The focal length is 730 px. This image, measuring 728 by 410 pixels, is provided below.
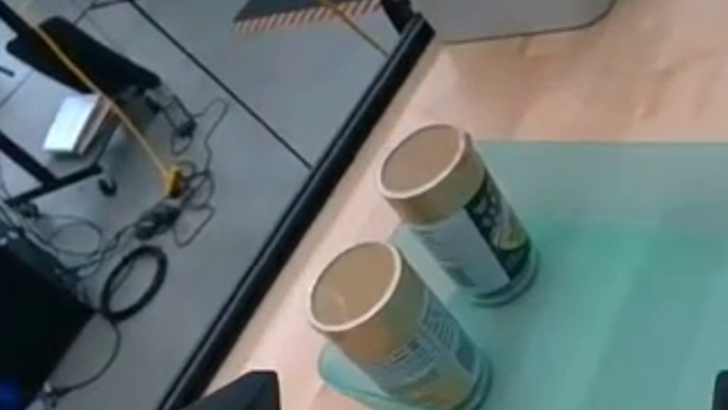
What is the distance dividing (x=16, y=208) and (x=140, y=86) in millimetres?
744

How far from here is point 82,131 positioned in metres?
3.097

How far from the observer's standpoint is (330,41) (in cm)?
285.0

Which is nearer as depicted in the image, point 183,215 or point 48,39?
point 183,215

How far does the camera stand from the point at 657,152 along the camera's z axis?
1.314ft

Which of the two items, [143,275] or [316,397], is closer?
[316,397]

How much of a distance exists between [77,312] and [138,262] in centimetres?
25.2

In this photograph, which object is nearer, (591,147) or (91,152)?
(591,147)

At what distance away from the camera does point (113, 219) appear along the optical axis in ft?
9.369

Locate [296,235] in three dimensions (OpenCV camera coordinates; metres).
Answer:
(-0.056, 0.027, 0.628)

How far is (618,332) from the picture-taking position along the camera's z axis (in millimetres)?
401

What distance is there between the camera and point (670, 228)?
16.88 inches

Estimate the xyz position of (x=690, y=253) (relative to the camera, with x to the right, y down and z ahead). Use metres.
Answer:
(0.190, 0.028, 0.409)

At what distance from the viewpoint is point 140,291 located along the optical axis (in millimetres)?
2412

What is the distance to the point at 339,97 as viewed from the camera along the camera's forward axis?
99.75 inches

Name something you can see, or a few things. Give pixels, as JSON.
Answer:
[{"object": "teal tray", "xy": [722, 357]}]

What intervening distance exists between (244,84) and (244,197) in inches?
28.87

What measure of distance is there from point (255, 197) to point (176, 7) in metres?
2.111
